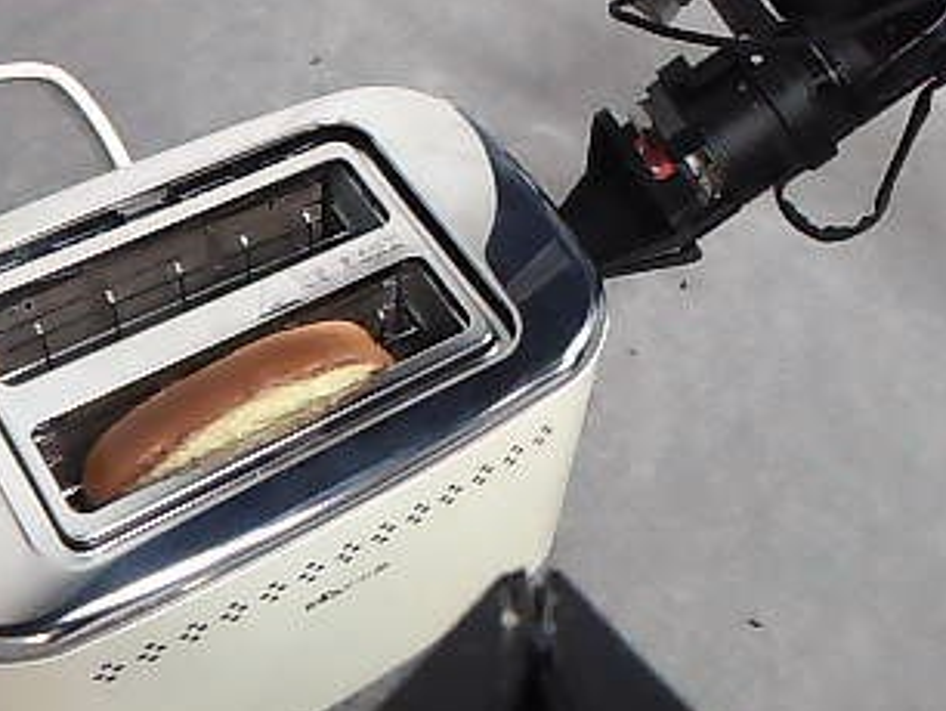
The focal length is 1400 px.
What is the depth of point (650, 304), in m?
0.70
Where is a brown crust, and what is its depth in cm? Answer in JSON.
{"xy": [153, 428], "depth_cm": 42.1}
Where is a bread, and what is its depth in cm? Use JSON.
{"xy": [276, 381], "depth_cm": 43.2}
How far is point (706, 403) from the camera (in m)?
0.67
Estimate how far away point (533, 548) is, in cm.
56.4
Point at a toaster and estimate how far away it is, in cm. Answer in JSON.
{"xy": [131, 641], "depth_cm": 40.7}
